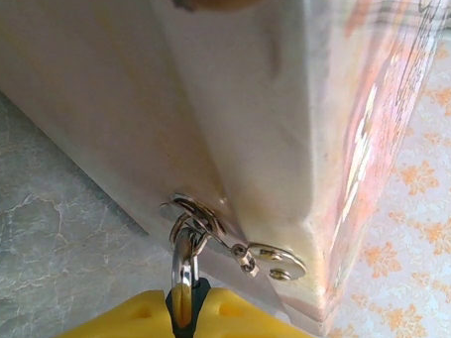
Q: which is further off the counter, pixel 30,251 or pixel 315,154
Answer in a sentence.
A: Pixel 315,154 is higher.
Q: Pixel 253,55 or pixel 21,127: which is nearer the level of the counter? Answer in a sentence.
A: It's pixel 21,127.
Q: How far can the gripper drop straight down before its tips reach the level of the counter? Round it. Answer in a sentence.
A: The drop is 3 inches.
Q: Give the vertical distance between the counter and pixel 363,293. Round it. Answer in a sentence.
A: It's 4 inches up.
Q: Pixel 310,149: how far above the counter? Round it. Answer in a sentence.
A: It's 4 inches up.
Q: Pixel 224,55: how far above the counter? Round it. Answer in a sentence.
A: It's 3 inches up.
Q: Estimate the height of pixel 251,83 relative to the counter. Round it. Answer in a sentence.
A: It's 3 inches up.
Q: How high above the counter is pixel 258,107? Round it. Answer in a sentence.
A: It's 3 inches up.
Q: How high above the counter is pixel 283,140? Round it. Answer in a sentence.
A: Its height is 4 inches.
